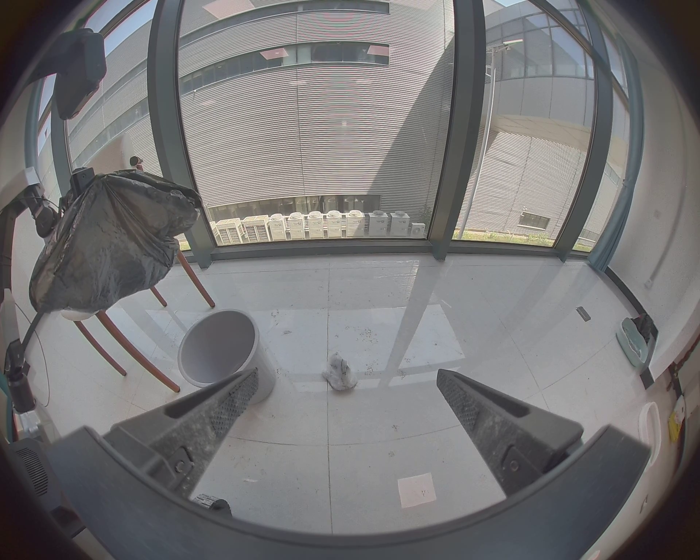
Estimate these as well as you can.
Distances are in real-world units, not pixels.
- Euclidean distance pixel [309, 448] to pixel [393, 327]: 51.1 centimetres.
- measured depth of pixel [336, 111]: 69.7 centimetres.
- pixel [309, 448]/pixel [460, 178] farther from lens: Pixel [460, 178].
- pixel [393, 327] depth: 72.4 centimetres.
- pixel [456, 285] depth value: 91.1 centimetres.
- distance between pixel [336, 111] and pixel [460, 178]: 68.3 centimetres.
